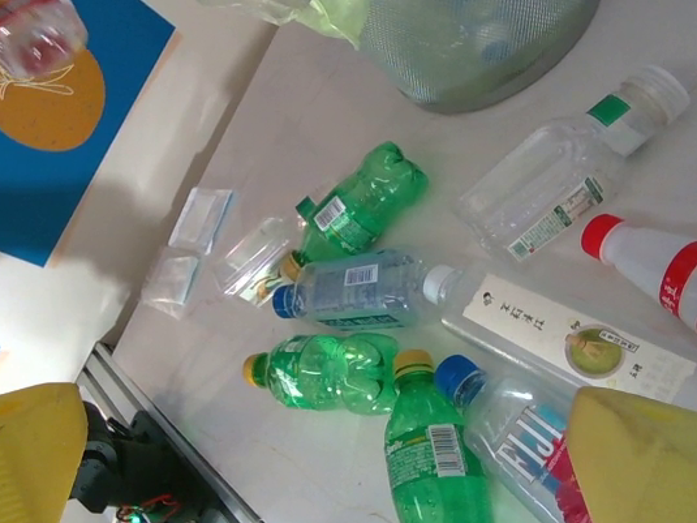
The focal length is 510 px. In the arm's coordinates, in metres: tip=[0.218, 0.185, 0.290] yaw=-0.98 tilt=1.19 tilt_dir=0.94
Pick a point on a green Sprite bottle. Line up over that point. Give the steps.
Green Sprite bottle: pixel (352, 217)
Going straight down, the gripper lands at: (662, 517)
Offset right in the picture ≈ -0.162 m
Offset up in the picture ≈ 0.238 m
Picture right, in the arm's axes = (cos(yaw), sin(yaw)) = (cos(-0.98), sin(-0.98)) = (0.557, -0.830)
Picture up, in the arm's axes = (-sin(yaw), cos(yaw)) = (0.830, 0.557)
Move = offset right × picture right + offset up × picture up = -0.162 × (0.557, -0.830) + 0.238 × (0.830, 0.557) = (0.107, 0.267) m
New position = tip + move = (0.218, 0.185) + (0.107, 0.267) = (0.325, 0.452) m
Distance to move = √(0.107² + 0.267²) = 0.288 m
Lined up before moving (within 0.02 m)? 0.288 ≥ 0.02, so no
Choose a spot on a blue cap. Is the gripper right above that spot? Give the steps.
Blue cap: pixel (456, 367)
Going straight down, the gripper lands at: (662, 517)
Offset right in the picture ≈ -0.088 m
Offset up in the picture ≈ 0.090 m
Picture right, in the arm's axes = (cos(yaw), sin(yaw)) = (cos(-0.98), sin(-0.98)) = (0.557, -0.830)
Picture up, in the arm's axes = (-sin(yaw), cos(yaw)) = (0.830, 0.557)
Move = offset right × picture right + offset up × picture up = -0.088 × (0.557, -0.830) + 0.090 × (0.830, 0.557) = (0.026, 0.123) m
New position = tip + move = (0.218, 0.185) + (0.026, 0.123) = (0.244, 0.308) m
Distance to move = √(0.026² + 0.123²) = 0.126 m
Lined up (within 0.02 m)? 0.126 ≥ 0.02, so no
